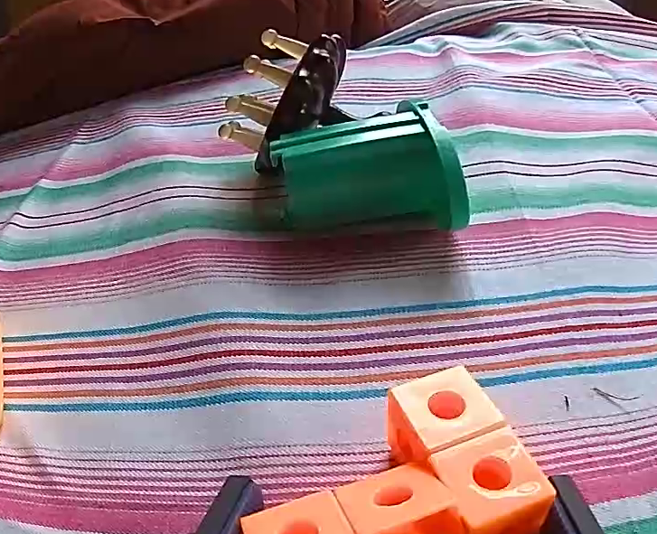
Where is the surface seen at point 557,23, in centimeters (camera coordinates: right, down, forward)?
(17.1, -19.6, 37.9)

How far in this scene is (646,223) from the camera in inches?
7.33

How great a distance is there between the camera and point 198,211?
0.218m

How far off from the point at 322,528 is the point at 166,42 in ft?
1.067

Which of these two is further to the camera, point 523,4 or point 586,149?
point 523,4

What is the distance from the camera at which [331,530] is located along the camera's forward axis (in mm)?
92

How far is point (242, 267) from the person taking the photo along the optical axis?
189mm

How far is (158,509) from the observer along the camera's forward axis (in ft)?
0.402

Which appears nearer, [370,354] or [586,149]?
[370,354]

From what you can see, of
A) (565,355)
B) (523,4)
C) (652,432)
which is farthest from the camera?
(523,4)

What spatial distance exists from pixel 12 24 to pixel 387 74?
0.797m

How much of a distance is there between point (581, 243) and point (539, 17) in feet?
0.936

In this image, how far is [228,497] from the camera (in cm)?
10.6

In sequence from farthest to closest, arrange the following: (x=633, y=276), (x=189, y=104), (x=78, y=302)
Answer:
(x=189, y=104), (x=78, y=302), (x=633, y=276)

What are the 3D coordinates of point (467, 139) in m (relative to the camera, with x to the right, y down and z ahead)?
(0.061, -0.058, 0.239)

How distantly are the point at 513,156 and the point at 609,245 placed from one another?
66 millimetres

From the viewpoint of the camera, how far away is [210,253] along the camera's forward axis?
0.196m

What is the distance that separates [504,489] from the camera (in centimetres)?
9.6

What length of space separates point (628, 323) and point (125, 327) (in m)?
0.161

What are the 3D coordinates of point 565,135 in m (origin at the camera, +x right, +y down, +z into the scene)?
(0.110, -0.065, 0.241)

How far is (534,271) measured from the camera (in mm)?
172

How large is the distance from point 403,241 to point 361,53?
0.658ft

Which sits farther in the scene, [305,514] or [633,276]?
[633,276]
